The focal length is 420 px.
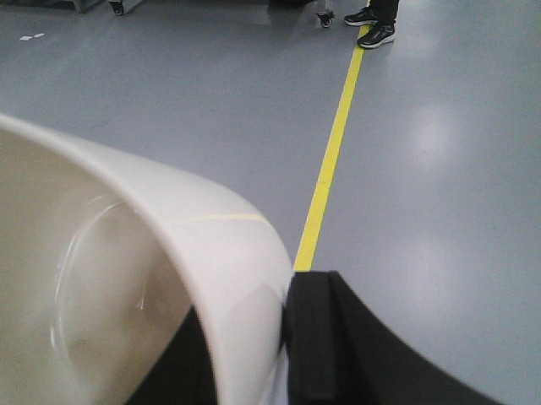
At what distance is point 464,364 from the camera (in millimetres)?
1088

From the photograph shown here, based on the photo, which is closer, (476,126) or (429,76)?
(476,126)

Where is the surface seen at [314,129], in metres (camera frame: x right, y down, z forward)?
(0.200, -0.249, 1.798)

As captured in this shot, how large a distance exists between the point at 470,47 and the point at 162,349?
2530mm

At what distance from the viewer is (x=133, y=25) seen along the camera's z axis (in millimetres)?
2594

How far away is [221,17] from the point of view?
264.9 cm

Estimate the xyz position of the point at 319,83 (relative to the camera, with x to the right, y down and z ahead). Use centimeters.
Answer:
(25.7, -50.9, 205.5)

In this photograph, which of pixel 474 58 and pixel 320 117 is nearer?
pixel 320 117

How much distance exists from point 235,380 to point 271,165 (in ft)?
5.119

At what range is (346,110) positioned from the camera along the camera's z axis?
189.4 centimetres

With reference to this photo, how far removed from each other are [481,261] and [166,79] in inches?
64.38

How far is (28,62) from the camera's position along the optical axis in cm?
230.4

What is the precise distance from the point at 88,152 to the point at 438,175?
162.9 cm

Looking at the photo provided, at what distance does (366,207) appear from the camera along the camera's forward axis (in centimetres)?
147.5

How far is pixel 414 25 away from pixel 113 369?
2.701m

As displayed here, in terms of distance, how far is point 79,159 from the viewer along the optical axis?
100 millimetres

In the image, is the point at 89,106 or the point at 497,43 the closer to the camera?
the point at 89,106

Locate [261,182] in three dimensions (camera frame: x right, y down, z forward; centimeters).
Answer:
(-2.3, -1.7, 157.7)

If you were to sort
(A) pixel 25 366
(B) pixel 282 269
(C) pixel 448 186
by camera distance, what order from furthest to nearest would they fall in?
(C) pixel 448 186
(A) pixel 25 366
(B) pixel 282 269

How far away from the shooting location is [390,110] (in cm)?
188.1

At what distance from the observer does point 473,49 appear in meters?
2.254

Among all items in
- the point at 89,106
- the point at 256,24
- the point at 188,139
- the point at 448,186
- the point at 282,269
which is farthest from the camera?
the point at 256,24

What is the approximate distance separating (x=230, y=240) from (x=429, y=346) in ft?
3.871
